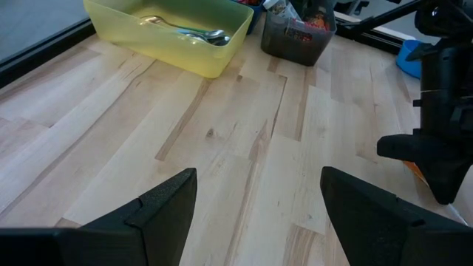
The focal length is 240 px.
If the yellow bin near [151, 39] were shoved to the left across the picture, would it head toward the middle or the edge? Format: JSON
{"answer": "the edge"}
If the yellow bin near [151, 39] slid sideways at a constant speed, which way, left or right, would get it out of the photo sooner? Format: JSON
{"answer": "left"}
